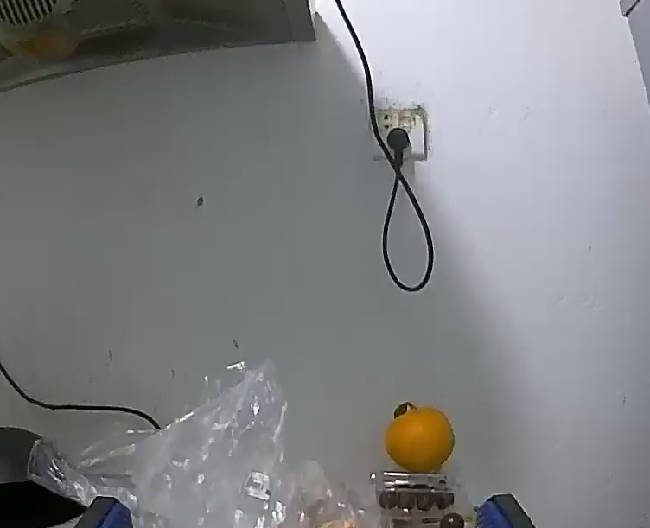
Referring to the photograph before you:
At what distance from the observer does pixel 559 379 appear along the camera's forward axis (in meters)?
0.79

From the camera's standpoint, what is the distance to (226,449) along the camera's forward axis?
549 mm

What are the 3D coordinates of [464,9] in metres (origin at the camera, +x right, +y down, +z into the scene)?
(0.256, -0.478, 0.887)

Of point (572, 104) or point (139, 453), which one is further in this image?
point (572, 104)

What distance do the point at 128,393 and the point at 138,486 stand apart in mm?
362

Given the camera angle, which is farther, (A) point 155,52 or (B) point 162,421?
(A) point 155,52

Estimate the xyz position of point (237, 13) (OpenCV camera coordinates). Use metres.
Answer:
(-0.140, -0.427, 0.821)

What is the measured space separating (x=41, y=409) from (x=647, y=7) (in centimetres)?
117.5

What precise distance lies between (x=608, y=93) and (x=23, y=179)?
43.25 inches

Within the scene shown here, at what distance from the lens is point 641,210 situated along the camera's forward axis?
820 mm

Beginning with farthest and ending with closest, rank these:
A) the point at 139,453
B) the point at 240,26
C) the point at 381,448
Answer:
the point at 240,26, the point at 381,448, the point at 139,453

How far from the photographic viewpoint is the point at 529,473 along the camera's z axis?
0.78 m

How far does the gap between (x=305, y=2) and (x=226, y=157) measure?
0.29 m

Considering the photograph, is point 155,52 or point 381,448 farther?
point 155,52

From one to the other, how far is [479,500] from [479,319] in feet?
0.97

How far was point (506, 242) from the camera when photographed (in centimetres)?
82.9

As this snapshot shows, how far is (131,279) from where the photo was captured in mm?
865

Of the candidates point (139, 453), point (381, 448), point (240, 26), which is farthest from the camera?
point (240, 26)

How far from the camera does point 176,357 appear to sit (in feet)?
2.76

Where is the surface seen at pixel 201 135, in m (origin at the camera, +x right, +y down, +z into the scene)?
(-0.208, -0.227, 0.889)

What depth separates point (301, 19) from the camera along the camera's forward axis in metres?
0.82

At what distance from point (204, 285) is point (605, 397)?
27.26 inches

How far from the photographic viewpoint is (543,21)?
0.88 m
